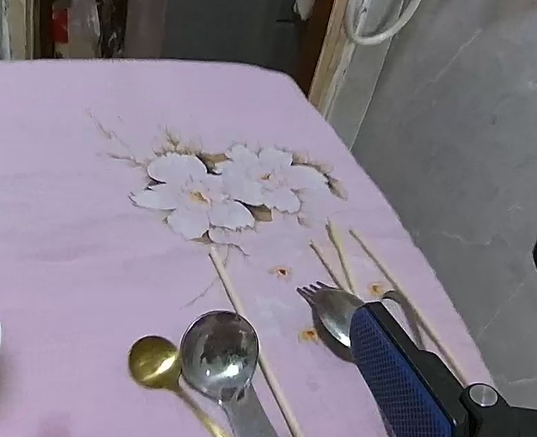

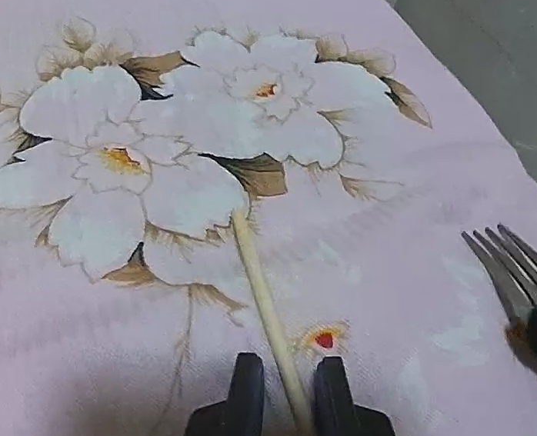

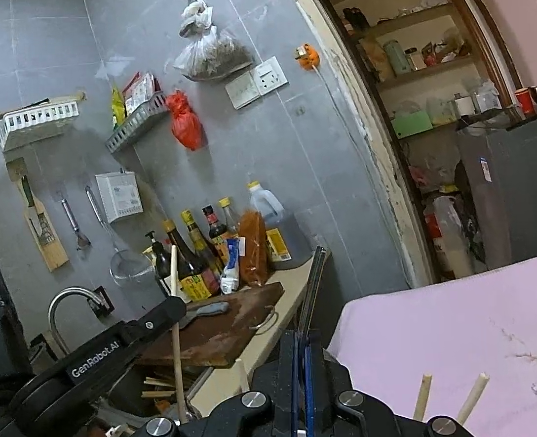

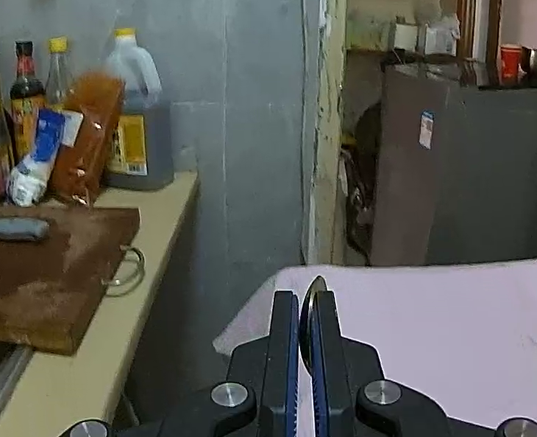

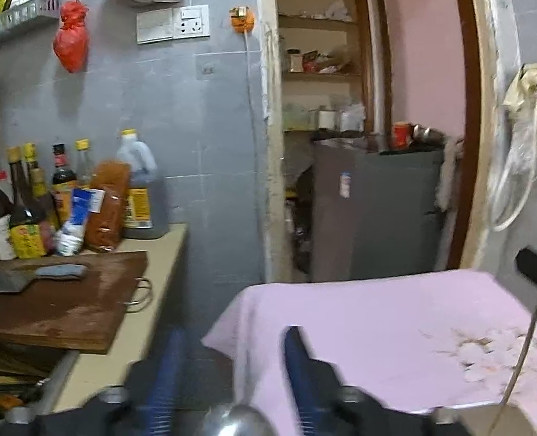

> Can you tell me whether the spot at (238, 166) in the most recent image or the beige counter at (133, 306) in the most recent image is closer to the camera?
The beige counter at (133, 306) in the most recent image.
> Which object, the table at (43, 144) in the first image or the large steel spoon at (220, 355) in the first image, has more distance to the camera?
The table.
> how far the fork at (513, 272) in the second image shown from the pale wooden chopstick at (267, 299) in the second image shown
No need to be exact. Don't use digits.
Eighty-nine millimetres.
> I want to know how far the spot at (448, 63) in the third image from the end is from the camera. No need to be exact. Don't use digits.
One thousand five hundred thirty millimetres.
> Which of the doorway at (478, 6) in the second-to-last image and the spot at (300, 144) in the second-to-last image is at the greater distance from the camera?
The doorway at (478, 6) in the second-to-last image.
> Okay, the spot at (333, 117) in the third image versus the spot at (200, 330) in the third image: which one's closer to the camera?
The spot at (200, 330) in the third image.
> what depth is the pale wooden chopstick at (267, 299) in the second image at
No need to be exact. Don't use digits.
One hundred thirty-four millimetres.
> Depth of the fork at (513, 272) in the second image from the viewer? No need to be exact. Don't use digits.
One hundred fifty-one millimetres.
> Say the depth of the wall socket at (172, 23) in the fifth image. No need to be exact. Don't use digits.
Six hundred nineteen millimetres.
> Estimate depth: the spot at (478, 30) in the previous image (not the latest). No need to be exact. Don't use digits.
One thousand seven hundred thirty-four millimetres.
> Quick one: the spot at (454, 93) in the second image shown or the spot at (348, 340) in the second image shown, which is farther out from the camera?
The spot at (454, 93) in the second image shown.
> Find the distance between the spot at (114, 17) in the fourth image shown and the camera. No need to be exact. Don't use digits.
Six hundred sixty-seven millimetres.
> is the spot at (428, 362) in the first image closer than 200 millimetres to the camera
Yes.
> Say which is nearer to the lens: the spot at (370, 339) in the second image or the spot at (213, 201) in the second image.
The spot at (370, 339) in the second image.
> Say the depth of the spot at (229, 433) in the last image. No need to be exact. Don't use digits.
One hundred twelve millimetres.
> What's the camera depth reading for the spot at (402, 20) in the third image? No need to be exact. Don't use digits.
One thousand five hundred thirty-two millimetres.
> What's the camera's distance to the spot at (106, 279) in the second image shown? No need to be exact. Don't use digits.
One hundred thirty-one millimetres.
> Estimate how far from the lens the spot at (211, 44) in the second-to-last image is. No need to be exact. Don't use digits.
Six hundred ninety-five millimetres.
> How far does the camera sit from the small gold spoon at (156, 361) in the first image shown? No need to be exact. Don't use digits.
Two hundred seven millimetres.
